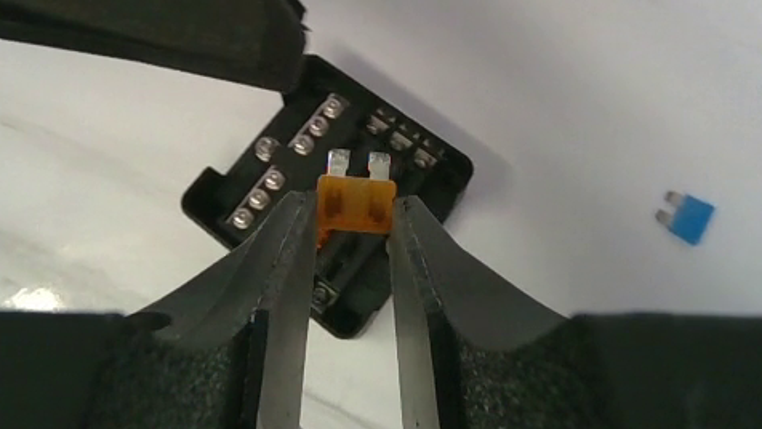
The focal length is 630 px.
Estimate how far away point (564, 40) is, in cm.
29.8
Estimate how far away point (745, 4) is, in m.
0.298
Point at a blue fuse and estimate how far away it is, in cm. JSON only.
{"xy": [689, 216], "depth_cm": 26.4}
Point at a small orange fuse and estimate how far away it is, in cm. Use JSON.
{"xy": [354, 204], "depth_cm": 14.6}
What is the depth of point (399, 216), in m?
0.129
